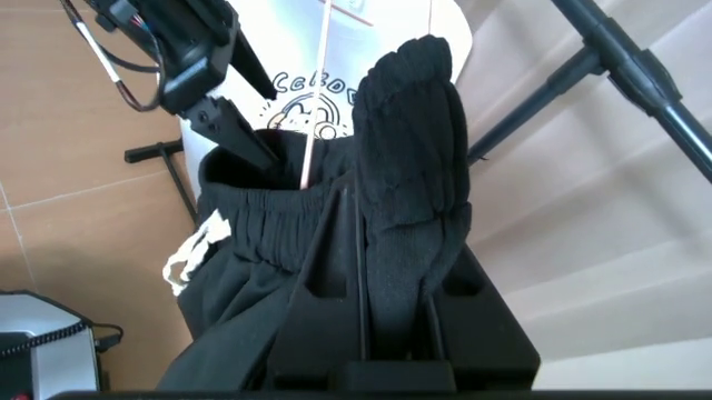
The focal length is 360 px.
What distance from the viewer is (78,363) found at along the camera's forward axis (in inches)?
28.82

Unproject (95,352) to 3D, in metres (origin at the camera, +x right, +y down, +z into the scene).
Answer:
(-0.555, 0.329, 0.757)

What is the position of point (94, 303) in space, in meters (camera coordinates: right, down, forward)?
(-0.726, 0.291, 0.988)

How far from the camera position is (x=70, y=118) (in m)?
1.165

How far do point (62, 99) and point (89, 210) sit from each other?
418mm

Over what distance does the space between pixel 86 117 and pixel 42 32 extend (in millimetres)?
386

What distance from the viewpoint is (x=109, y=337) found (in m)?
0.808

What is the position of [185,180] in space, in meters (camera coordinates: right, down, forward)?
(-0.589, -0.069, 1.248)

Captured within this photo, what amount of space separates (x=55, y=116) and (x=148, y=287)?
25.45 inches

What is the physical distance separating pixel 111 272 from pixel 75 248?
122 mm

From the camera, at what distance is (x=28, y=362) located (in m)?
0.698

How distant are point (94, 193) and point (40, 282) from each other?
0.291 meters

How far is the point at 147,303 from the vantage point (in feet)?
3.441

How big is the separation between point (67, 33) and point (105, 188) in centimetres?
65.3

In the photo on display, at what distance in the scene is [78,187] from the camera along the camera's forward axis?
1093 mm

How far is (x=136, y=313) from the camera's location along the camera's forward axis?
1025 millimetres

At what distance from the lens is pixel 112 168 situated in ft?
3.825

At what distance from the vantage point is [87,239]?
1045 millimetres
